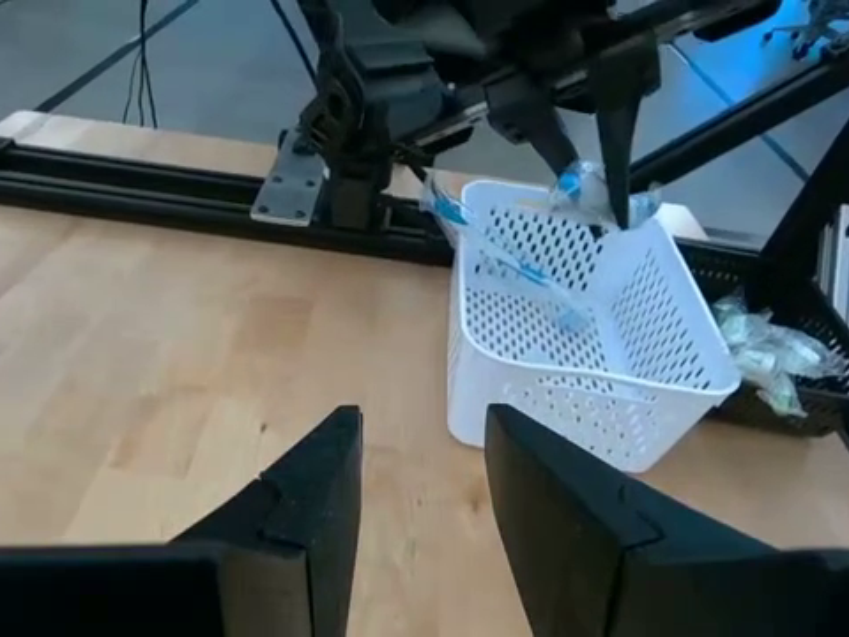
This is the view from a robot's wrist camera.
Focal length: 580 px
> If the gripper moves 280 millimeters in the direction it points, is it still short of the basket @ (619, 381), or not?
No.
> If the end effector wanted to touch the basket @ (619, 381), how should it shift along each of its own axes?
Right by 114 millimeters, down by 67 millimeters, forward by 159 millimeters.
